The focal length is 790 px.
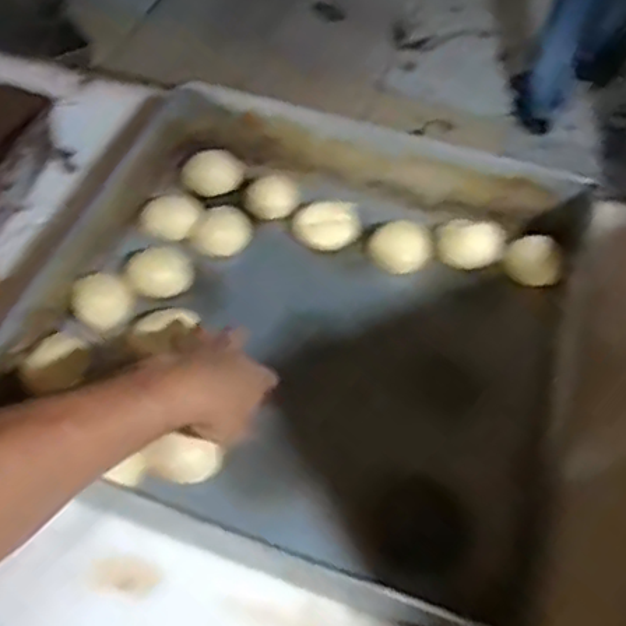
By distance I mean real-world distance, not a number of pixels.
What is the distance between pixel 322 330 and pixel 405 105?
1.573m

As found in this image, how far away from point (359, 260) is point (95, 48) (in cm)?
166.5

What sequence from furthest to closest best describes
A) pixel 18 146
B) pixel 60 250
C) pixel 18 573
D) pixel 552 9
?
1. pixel 552 9
2. pixel 18 146
3. pixel 60 250
4. pixel 18 573

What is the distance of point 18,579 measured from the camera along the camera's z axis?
530 millimetres

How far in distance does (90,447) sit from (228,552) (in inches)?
6.69

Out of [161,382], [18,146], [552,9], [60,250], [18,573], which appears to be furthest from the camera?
[552,9]

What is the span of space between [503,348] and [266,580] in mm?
291

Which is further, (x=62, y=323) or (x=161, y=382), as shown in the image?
(x=62, y=323)

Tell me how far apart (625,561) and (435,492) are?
0.461 feet

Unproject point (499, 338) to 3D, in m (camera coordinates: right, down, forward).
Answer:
(0.162, 0.022, 0.702)

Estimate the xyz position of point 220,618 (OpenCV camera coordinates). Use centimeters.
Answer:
(-6.2, 20.2, 53.2)

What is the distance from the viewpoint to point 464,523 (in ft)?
2.029

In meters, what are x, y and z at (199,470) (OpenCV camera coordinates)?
(-0.084, 0.115, 0.583)

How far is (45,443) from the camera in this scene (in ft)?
1.337

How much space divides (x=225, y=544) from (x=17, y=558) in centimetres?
14.2

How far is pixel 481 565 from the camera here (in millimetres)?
591

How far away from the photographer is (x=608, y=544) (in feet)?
1.963

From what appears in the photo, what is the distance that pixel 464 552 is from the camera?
0.600 metres

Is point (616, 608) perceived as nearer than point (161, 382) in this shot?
No

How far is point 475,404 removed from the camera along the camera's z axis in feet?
2.227

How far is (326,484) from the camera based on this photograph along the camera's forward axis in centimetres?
63.1

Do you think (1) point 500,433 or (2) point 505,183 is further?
(2) point 505,183

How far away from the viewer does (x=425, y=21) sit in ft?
7.948
